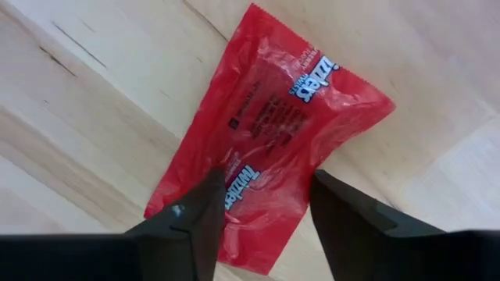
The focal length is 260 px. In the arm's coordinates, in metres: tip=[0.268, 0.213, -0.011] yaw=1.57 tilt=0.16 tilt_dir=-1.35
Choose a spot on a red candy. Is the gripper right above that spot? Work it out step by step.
Red candy: pixel (273, 140)
Where the gripper would land: (273, 182)
Gap right in the image ≈ 0.000 m
Gap up in the image ≈ 0.025 m
Image right, in the arm's axes = (cos(yaw), sin(yaw)) = (cos(1.57), sin(1.57)) = (0.001, 1.000)
Image up, in the arm's axes = (-sin(yaw), cos(yaw)) = (-1.000, 0.001)
Move = gap right × image right + gap up × image up = 0.000 × (0.001, 1.000) + 0.025 × (-1.000, 0.001) = (-0.025, 0.000) m
Goal = tip + move = (0.268, 0.213) + (-0.025, 0.000) = (0.243, 0.213) m
Distance to move = √((-0.025)² + 0.000²) = 0.025 m
Lined up (within 0.02 m)? 0.025 ≥ 0.02, so no
